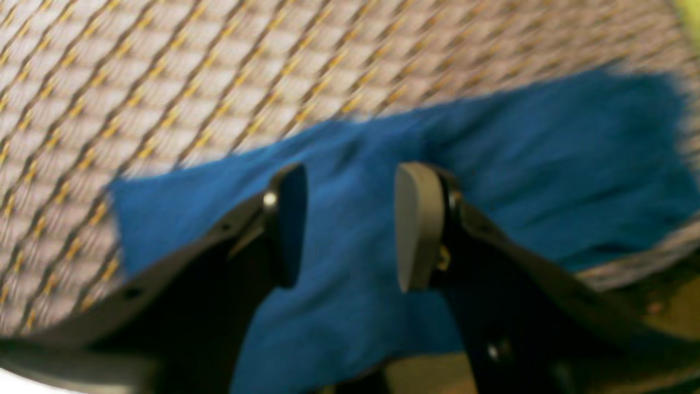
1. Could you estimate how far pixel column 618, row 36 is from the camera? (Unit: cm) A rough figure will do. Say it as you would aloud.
Twenty-five centimetres.
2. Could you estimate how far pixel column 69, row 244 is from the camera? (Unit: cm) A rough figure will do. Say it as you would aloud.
Nineteen centimetres.
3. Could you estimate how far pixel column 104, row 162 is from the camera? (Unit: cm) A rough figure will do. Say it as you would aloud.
Nineteen centimetres.
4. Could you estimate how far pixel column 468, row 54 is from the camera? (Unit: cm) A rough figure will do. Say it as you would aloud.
Twenty-three centimetres.
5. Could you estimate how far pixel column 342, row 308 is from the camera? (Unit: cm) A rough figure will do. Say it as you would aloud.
Twenty centimetres.
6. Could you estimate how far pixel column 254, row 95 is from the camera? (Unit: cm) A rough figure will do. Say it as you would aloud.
Twenty-one centimetres.
